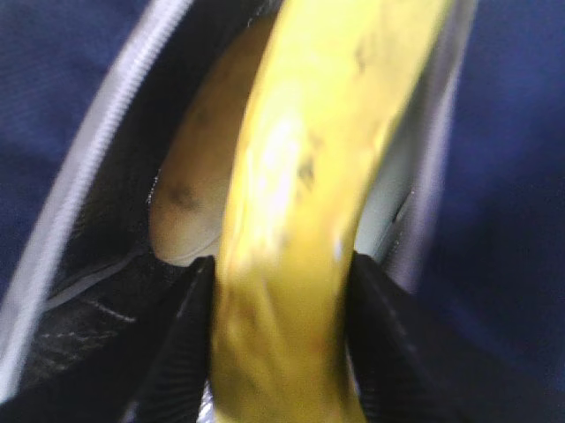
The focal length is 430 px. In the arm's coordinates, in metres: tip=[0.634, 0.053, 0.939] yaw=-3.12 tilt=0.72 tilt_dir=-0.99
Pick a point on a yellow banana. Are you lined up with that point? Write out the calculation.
Yellow banana: pixel (300, 212)
Going straight down, the gripper lands at: (280, 286)
Error right in the image ≈ 0.016 m
Error up in the image ≈ 0.017 m
Image right, in the arm's axes = (cos(yaw), sin(yaw)) = (cos(-3.12), sin(-3.12)) = (-1.000, -0.022)
Image up, in the arm's axes = (-sin(yaw), cos(yaw)) = (0.022, -1.000)
Move = error right × image right + error up × image up = 0.016 × (-1.000, -0.022) + 0.017 × (0.022, -1.000) = (-0.016, -0.017) m
Target = tip + move = (0.634, 0.053) + (-0.016, -0.017) = (0.618, 0.036) m
Length of the move = √((-0.016)² + (-0.017)²) = 0.023 m
Lined up (within 0.02 m)? 0.023 ≥ 0.02, so no
